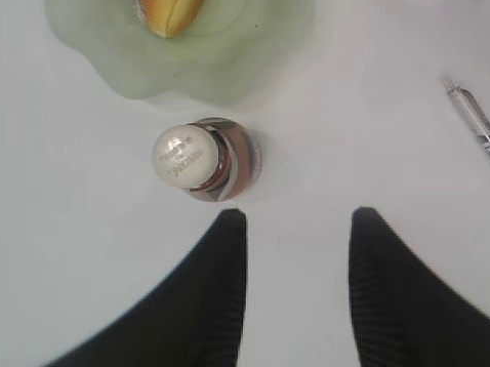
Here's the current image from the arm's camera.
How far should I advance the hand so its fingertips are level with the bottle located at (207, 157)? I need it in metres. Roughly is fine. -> 0.13m.
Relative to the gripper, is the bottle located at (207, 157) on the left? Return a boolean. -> True
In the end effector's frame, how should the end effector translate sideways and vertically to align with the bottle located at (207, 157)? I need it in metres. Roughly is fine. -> Left 0.04m; down 0.04m.
